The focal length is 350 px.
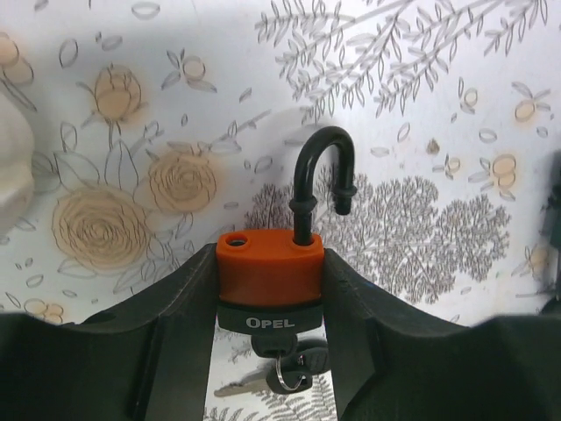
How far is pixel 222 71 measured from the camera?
0.125m

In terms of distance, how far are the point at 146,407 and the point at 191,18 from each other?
0.383ft

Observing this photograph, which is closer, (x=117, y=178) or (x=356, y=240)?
(x=117, y=178)

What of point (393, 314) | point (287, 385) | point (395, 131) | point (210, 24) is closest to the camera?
point (393, 314)

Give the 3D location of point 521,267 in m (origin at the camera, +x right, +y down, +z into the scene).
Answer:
(0.129, 0.028, 0.178)

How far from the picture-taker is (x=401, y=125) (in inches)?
5.55

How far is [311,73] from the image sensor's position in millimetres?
129

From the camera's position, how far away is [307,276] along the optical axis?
0.432ft

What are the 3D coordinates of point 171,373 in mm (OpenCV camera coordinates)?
(-23, 35, 76)

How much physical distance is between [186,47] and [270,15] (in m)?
0.032

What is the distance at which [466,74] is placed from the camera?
5.34 inches

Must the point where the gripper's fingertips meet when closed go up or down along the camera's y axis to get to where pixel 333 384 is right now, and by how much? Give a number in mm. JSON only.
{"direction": "down", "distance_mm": 39}

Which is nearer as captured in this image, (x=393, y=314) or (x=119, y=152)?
(x=393, y=314)

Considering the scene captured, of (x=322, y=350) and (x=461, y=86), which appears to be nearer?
(x=461, y=86)

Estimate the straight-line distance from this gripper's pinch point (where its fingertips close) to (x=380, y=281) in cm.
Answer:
6.1

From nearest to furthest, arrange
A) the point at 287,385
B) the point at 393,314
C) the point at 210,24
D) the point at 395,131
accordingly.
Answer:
the point at 393,314
the point at 210,24
the point at 395,131
the point at 287,385

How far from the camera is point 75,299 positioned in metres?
0.156

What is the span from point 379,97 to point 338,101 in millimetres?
17

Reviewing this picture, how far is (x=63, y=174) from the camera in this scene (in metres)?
0.133

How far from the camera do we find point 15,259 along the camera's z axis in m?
0.145

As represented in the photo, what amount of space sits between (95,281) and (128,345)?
0.115 m

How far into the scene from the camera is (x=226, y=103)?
130 millimetres

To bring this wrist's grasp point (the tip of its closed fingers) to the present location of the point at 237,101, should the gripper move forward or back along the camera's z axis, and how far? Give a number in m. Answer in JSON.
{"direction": "back", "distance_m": 0.019}

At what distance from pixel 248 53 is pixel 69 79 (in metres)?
0.064

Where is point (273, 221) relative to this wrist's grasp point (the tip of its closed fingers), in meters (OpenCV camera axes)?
(0.001, -0.015, 0.002)

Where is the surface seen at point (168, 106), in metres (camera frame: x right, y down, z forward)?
(-0.039, -0.040, 0.128)

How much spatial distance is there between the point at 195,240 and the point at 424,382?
115mm
